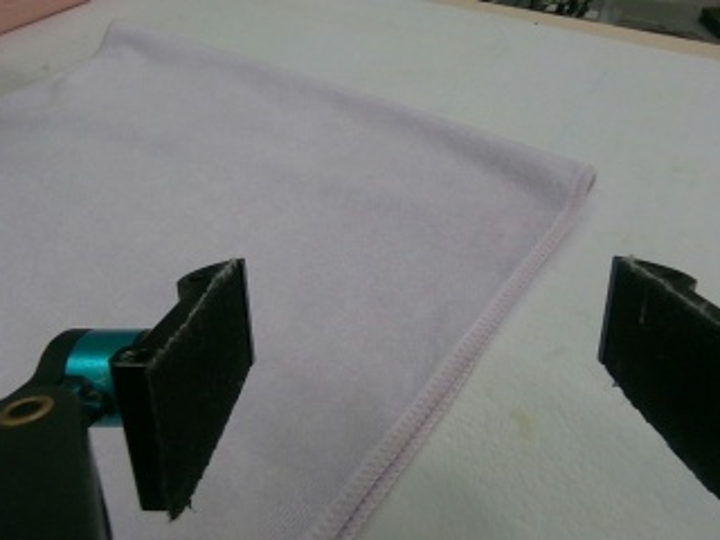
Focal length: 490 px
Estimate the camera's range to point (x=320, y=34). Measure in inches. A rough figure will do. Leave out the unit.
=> 15
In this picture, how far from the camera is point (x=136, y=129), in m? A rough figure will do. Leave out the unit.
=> 0.31
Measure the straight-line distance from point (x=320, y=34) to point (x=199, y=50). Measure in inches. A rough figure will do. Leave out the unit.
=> 4
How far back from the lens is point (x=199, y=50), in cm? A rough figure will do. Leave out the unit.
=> 38
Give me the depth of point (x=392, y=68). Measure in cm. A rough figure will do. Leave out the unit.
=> 34
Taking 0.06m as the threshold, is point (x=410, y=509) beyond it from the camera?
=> Yes
